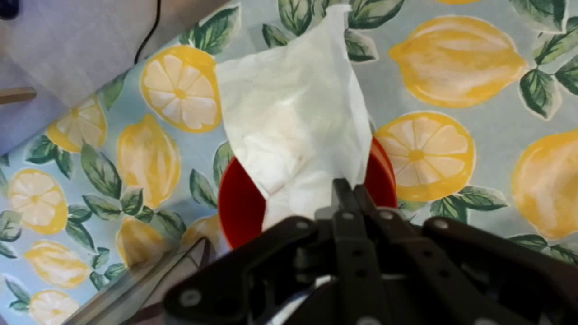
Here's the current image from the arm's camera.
- Could you work out the distance between the lid at (239,203) and pixel (216,41) (centimeters)?
- approximately 13cm
- Tell me if the lid at (239,203) is farther away than pixel (23,44). Yes or no?
- no
- Say which is nearer to the lens: pixel (282,229) or pixel (42,19).
- pixel (282,229)
- Now find how far pixel (521,200) is from pixel (23,44). [centimeters]
- approximately 154cm
- Out of pixel (19,139) and pixel (521,200), which one is the farther away?
- pixel (19,139)
